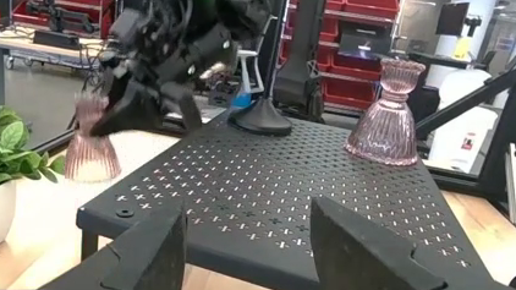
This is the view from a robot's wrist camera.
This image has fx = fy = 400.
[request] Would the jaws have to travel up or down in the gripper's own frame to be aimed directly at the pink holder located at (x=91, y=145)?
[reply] down
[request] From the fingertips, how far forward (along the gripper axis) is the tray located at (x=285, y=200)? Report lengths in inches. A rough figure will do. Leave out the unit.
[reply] 5
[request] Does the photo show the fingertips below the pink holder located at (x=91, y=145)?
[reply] yes
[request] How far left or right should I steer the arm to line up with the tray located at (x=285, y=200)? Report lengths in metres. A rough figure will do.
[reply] right by 0.04
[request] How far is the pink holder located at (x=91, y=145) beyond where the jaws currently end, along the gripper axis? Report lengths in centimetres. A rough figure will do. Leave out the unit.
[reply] 33
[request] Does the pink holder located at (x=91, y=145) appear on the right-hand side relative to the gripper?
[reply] no
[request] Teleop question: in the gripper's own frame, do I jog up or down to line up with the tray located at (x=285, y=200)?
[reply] down
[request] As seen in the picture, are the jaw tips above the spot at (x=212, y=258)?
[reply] yes
